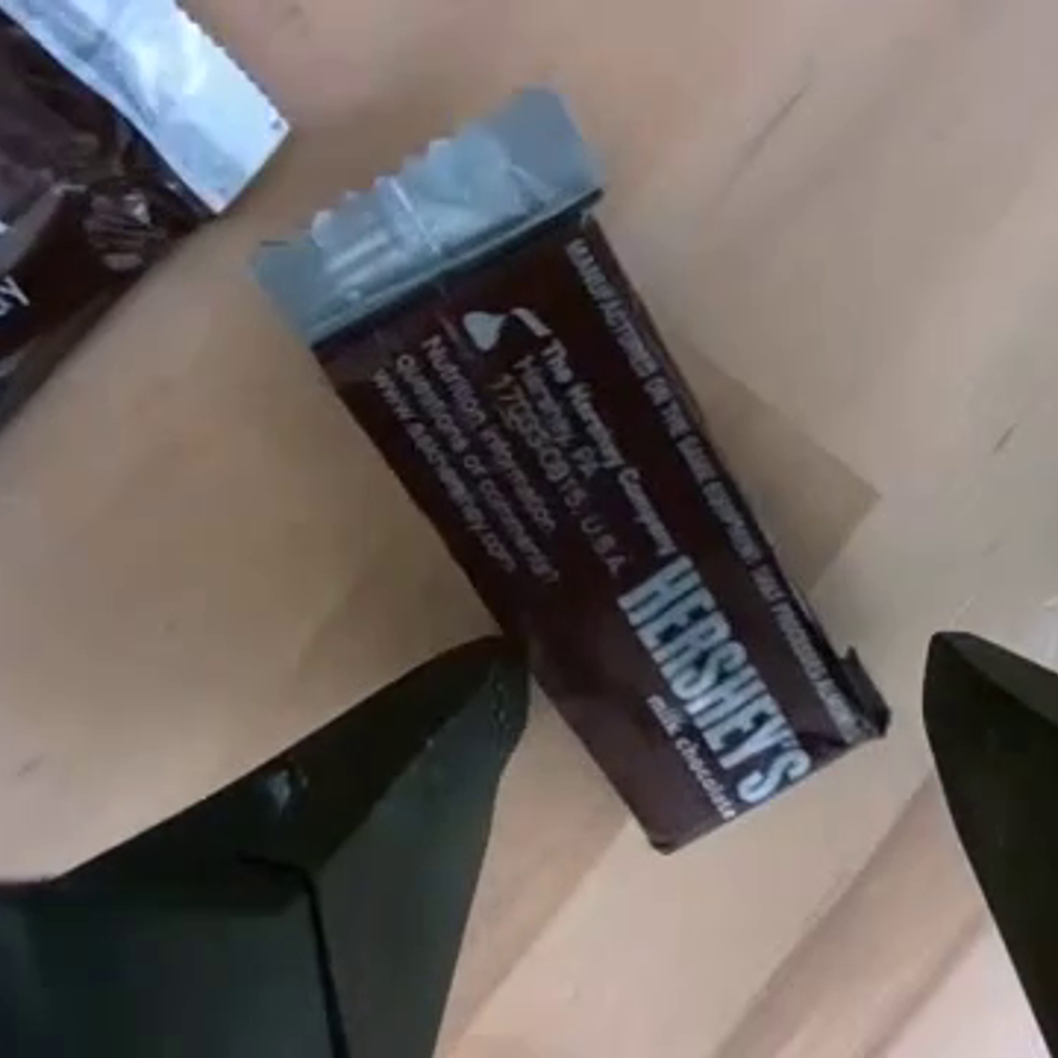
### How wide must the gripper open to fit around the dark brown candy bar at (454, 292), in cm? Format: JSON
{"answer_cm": 2.8}

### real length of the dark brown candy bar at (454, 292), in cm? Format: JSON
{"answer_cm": 7.4}

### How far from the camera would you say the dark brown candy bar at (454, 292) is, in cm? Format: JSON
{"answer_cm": 8.6}

